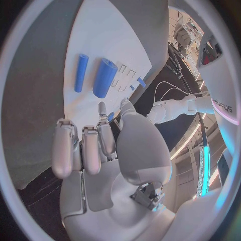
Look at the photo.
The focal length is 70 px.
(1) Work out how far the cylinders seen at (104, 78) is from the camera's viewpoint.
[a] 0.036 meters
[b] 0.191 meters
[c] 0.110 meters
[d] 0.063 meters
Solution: [c]
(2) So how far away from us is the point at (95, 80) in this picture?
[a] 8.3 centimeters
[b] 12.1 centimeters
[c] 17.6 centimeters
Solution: [b]
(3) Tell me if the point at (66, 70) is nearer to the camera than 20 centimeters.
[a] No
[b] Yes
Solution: [b]
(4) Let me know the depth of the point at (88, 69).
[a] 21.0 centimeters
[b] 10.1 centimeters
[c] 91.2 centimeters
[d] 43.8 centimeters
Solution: [b]
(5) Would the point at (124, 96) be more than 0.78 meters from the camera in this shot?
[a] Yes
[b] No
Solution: [b]
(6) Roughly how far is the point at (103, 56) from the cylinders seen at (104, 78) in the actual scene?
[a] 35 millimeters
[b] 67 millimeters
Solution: [a]
